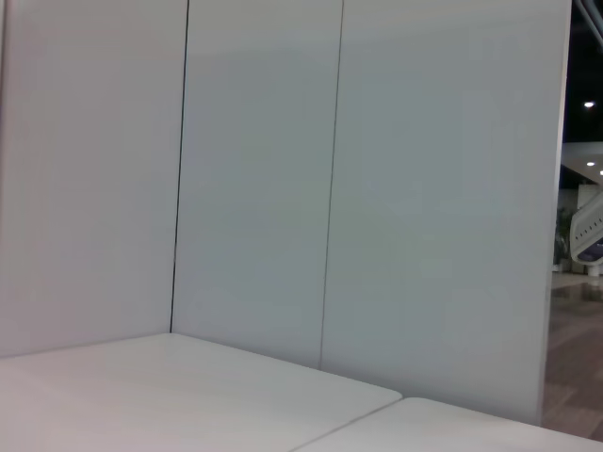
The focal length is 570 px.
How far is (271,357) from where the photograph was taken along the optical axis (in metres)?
1.143

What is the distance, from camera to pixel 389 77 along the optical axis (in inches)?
39.50

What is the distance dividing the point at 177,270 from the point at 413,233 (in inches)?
22.33

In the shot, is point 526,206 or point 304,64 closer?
point 526,206

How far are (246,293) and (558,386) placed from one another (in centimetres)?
298.3

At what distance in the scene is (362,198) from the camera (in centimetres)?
103.3

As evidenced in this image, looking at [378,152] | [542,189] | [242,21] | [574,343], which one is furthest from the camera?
[574,343]

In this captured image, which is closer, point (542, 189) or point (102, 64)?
point (542, 189)

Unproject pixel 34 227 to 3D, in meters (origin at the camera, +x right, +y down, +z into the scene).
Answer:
(-0.469, -0.005, 1.041)

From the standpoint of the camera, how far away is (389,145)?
1.003 m

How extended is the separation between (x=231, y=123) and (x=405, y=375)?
0.611 metres

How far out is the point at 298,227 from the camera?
1.111m

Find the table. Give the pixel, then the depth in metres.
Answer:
(189,396), 0.871 metres

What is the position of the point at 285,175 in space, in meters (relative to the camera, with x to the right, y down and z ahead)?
(-0.019, -0.108, 1.126)

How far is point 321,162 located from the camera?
108.0cm

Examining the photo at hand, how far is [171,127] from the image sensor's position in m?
1.255

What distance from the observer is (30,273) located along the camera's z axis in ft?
3.420

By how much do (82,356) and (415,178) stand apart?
26.84 inches
